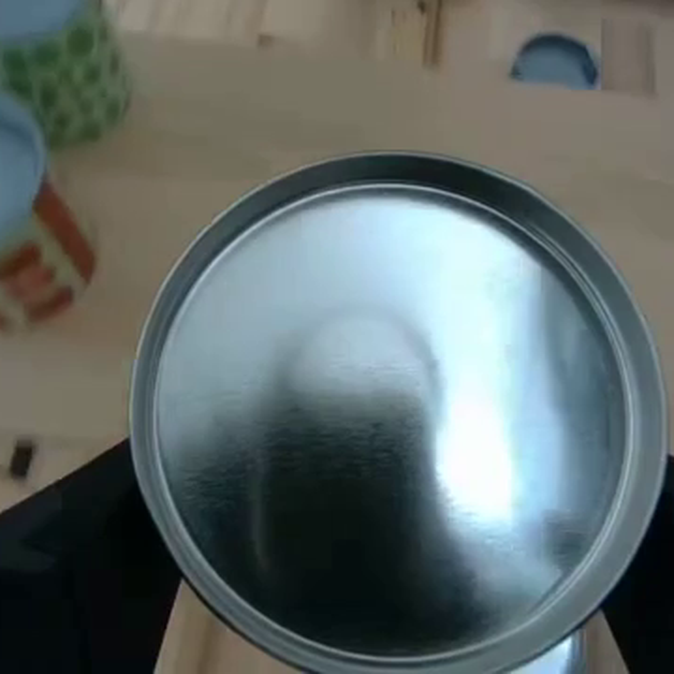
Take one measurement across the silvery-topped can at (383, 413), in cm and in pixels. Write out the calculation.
Physical span ≈ 6.5 cm
Opposite edges: (131, 413), (663, 413)
Apparent span = 663 - 131 = 532 px
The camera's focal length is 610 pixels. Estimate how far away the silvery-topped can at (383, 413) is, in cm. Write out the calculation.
Depth = focal length × physical span / apparent span = 610 × 6.5 / 532 = 7.5 cm
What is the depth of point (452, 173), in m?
0.09
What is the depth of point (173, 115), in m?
0.27
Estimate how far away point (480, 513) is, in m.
0.07
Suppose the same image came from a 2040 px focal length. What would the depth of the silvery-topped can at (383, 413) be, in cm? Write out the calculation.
Depth = focal length × physical span / apparent span = 2040 × 6.5 / 532 = 24.9 cm
